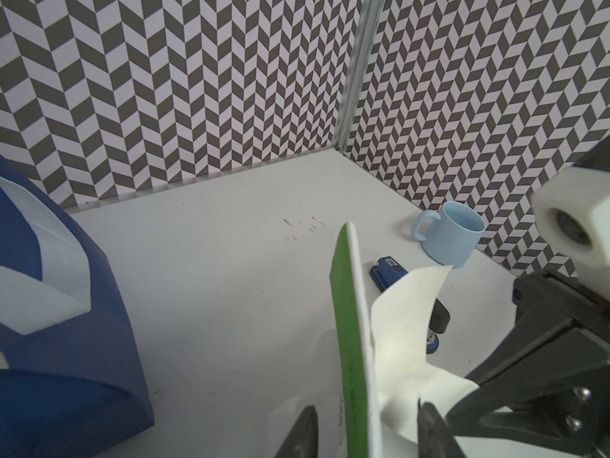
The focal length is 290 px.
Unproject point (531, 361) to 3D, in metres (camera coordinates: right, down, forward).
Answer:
(0.111, 0.061, 0.122)

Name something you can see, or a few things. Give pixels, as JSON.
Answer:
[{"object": "receipt", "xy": [403, 324]}, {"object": "green bag", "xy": [347, 328]}]

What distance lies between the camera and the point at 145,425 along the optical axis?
0.853 ft

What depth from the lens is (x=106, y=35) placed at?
41.0cm

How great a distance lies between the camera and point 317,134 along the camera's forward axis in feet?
2.520

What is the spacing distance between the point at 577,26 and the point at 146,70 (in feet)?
2.177

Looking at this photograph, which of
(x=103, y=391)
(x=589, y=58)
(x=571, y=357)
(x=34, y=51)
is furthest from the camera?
(x=589, y=58)

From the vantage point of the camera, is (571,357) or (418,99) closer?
(571,357)

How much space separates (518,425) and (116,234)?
19.26 inches

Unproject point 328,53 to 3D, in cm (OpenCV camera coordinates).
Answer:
(5.9, -35.5, 65.2)

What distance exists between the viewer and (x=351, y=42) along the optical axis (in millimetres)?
684

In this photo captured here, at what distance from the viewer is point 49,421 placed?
19.6cm

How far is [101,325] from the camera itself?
0.780 ft

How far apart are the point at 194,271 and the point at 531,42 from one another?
26.13 inches

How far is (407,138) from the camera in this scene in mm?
696

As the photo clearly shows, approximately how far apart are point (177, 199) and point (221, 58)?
22.4 centimetres

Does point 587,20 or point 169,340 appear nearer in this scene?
point 169,340

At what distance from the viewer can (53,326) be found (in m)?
0.198
